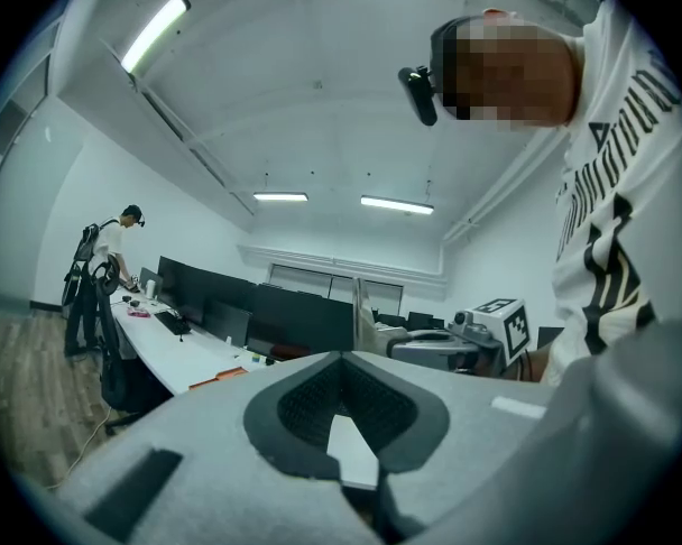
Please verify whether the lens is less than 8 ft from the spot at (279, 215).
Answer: No.
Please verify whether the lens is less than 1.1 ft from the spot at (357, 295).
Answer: Yes.
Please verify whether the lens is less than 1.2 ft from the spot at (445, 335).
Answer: Yes.
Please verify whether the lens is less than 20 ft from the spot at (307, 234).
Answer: Yes.
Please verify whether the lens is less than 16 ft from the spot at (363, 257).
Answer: Yes.
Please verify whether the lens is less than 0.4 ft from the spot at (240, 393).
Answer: Yes.
